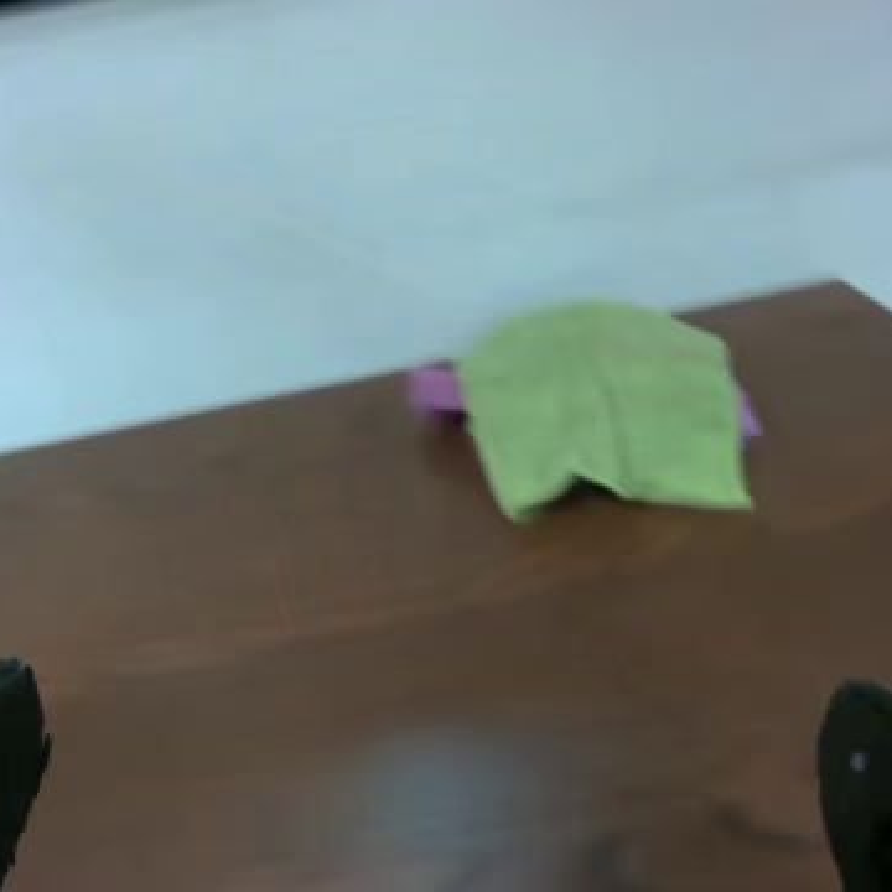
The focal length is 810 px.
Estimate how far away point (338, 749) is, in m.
0.481
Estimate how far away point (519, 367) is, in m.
0.696
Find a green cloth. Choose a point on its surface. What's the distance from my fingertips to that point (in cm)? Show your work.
Where the fingertips would meet: at (424, 737), depth: about 9.5 cm
Green cloth: at (595, 382), depth: about 66.3 cm
Forward = object depth - fingertip depth = 66.3 - 9.5 = 56.8 cm
Right of the fingertips: about 14.0 cm
Down from the fingertips: about -8.4 cm
Straight-line distance = sqrt(forward^2 + right^2 + down^2) = sqrt(56.8^2 + 14.0^2 + (-8.4)^2) = 59.1 cm
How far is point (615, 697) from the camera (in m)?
0.484
